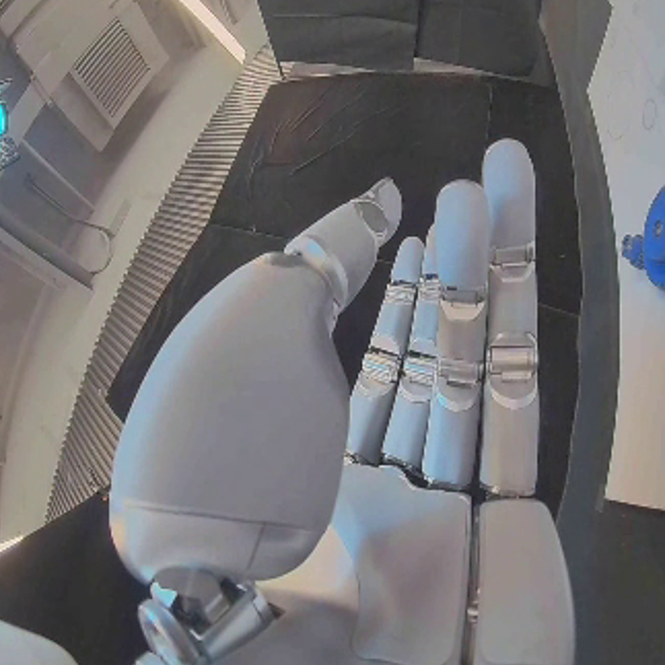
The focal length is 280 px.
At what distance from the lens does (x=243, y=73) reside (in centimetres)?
147.1

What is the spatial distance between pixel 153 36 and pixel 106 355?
224.9 centimetres

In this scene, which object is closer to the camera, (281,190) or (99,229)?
(281,190)

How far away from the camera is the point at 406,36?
84.6 cm

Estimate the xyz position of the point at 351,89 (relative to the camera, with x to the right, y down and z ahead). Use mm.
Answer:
(88, -856, 1062)

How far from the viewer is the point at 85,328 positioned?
5.043ft

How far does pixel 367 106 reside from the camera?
3.319 ft

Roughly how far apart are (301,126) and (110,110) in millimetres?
1964

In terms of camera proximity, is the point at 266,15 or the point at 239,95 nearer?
the point at 266,15

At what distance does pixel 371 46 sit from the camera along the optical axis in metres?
0.951

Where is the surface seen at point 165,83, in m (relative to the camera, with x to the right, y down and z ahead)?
(-1.473, -1.728, 1.821)

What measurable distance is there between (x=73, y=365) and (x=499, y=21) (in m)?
2.788

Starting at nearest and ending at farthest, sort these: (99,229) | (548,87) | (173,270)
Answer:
(548,87), (173,270), (99,229)

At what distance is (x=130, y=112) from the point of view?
1873mm

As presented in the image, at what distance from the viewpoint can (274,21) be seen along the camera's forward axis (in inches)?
39.05

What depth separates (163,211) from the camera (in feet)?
4.724

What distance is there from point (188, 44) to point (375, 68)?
7.039ft

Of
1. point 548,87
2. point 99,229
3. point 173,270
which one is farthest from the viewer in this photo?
point 99,229

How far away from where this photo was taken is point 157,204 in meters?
1.493

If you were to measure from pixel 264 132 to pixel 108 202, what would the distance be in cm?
157.9

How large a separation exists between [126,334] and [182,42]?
224.9cm

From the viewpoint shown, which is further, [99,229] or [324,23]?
[99,229]

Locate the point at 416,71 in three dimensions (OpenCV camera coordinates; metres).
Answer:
(0.370, -0.884, 0.967)
